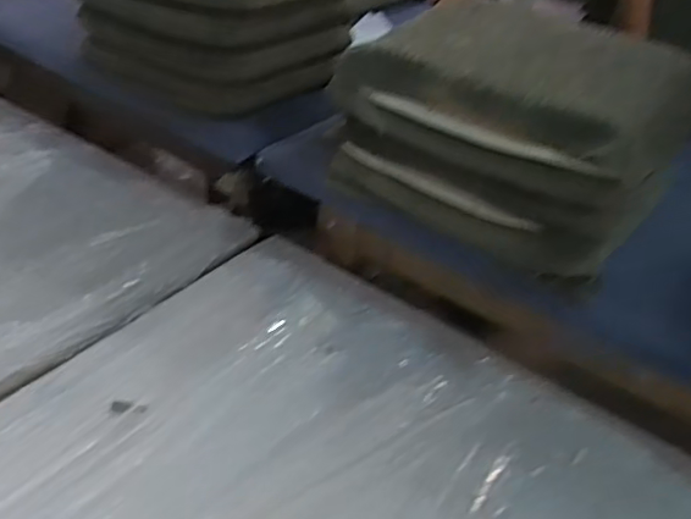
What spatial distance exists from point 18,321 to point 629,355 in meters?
0.95

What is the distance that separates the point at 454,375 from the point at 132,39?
0.88 metres

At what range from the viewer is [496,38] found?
1.12m

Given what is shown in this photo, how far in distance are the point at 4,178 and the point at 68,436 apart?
2.171ft

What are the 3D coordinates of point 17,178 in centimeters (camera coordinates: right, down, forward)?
(-62.2, -15.3, 135.3)

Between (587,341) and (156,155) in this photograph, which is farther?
(156,155)

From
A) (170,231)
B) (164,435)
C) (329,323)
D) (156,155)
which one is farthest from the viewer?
(156,155)

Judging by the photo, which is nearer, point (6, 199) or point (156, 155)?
point (6, 199)

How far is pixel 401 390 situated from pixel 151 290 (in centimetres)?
42.1

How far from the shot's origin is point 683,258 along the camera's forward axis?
125.4 cm

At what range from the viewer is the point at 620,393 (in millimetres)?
1208

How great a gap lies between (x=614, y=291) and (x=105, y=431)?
2.908 ft

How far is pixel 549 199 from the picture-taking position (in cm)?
97.6

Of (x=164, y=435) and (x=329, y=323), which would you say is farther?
(x=329, y=323)

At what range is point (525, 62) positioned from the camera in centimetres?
106.0

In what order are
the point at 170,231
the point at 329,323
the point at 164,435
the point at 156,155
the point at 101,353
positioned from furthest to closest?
the point at 156,155 > the point at 170,231 > the point at 329,323 > the point at 101,353 > the point at 164,435

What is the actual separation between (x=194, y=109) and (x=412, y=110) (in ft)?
1.90

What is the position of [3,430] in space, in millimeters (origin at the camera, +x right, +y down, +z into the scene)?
(-432, 215, 889)

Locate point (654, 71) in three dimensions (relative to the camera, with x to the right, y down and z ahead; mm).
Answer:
(432, -263, 1042)

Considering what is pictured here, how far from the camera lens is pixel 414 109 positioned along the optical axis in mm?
1036

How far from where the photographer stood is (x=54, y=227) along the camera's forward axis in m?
1.24

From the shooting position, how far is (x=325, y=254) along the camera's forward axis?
134.3cm

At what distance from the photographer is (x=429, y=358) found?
1.11 metres
